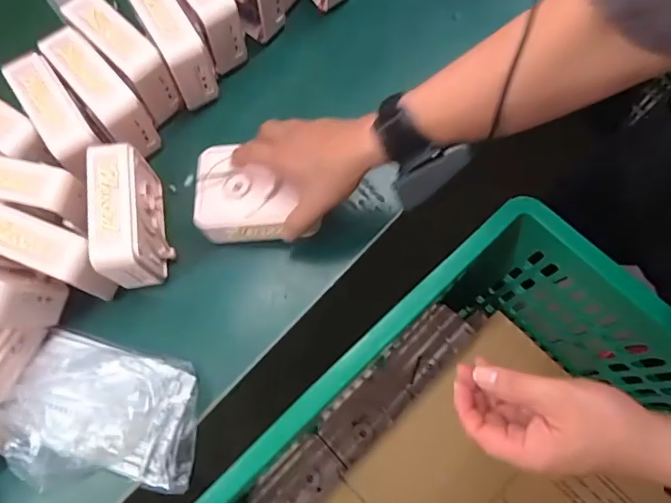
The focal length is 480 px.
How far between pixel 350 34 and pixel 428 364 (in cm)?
46.2

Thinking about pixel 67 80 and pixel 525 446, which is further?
pixel 67 80

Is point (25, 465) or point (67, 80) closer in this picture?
point (25, 465)

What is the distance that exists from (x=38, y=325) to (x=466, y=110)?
0.443 m

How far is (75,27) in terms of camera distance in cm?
49.9

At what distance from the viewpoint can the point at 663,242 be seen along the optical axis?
1.854 feet

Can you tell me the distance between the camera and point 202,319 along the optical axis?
0.558 m

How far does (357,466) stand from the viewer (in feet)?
1.974

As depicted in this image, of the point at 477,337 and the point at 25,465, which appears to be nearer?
the point at 25,465

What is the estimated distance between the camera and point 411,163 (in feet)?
1.340

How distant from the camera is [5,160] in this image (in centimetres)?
45.8

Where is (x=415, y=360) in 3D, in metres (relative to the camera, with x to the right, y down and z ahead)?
(0.110, 0.151, 0.658)

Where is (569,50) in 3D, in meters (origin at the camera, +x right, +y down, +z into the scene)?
(0.164, -0.141, 0.343)

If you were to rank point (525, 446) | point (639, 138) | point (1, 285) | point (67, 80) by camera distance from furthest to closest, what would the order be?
point (639, 138), point (67, 80), point (1, 285), point (525, 446)

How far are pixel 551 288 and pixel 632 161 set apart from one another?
0.598 ft

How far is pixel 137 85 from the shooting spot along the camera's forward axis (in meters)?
0.506

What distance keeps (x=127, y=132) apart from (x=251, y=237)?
0.571 feet

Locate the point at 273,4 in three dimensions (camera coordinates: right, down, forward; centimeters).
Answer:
(-7.1, -28.3, 55.8)

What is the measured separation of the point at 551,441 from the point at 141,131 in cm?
48.1

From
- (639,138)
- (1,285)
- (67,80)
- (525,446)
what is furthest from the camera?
(639,138)

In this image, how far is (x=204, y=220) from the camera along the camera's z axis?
19.28 inches

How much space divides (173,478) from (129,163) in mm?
311

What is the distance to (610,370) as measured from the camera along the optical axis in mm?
550
